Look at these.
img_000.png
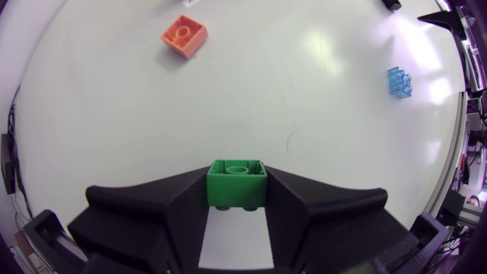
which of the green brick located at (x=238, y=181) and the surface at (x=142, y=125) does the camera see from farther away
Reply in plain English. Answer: The surface at (x=142, y=125) sits farther back.
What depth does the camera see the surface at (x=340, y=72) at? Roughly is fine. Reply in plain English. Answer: Roughly 15 cm.
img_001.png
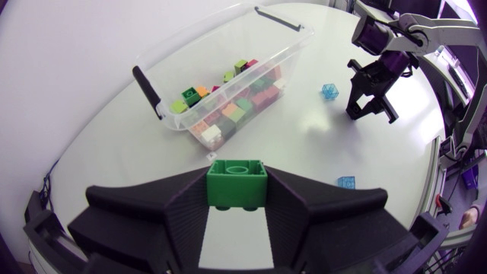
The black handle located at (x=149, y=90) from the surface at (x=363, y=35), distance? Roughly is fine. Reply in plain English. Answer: My estimate is 34 cm.
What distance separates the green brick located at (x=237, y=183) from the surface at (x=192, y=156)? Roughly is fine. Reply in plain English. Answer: ~27 cm
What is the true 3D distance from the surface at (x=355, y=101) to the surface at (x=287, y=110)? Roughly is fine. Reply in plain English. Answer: Just about 17 cm.
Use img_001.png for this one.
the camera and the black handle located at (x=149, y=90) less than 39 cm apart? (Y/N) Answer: Y
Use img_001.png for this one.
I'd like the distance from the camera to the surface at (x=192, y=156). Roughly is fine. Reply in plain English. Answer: I'd say 34 cm.
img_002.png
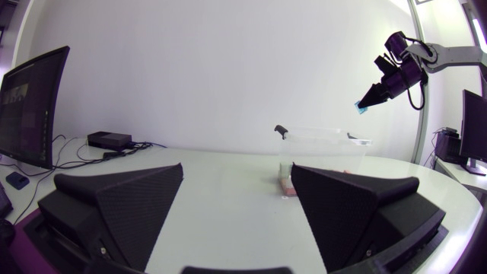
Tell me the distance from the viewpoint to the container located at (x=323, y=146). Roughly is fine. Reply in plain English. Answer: About 39 cm.
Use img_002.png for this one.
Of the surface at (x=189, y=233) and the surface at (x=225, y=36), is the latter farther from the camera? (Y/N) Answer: Y
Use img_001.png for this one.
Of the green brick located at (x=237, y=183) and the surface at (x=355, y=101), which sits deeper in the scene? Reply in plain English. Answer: The surface at (x=355, y=101) lies farther out.
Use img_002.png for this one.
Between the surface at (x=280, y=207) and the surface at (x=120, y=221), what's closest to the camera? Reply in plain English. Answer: It's the surface at (x=120, y=221).
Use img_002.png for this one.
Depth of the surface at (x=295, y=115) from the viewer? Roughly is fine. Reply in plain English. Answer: 80 cm, roughly.
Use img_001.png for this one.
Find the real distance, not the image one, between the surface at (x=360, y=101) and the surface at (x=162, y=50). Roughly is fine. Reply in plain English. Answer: It's about 48 cm.
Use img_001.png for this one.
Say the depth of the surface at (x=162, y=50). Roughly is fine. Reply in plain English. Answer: Roughly 28 cm from the viewpoint.
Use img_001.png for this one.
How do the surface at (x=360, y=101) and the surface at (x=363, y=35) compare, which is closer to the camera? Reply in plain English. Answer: Closer: the surface at (x=363, y=35)
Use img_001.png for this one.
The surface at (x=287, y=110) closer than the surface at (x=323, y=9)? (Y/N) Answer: Y
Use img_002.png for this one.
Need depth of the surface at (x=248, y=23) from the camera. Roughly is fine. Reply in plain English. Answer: It's 72 cm away.
